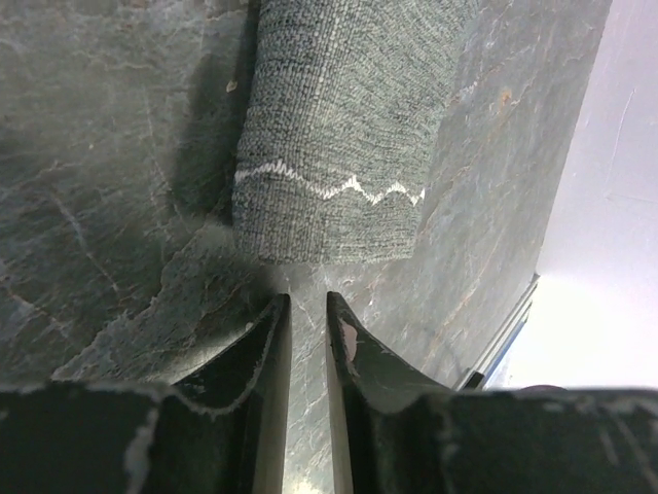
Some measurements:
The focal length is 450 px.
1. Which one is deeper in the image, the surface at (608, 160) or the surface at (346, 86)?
The surface at (608, 160).
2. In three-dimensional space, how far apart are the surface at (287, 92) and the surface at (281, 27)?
About 1.4 cm.
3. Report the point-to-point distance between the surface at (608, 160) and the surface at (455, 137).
About 37.2 cm.
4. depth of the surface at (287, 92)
About 9.5 cm.
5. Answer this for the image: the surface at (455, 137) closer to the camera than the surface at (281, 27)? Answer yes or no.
No.
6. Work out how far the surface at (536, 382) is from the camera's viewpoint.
About 67.9 cm.
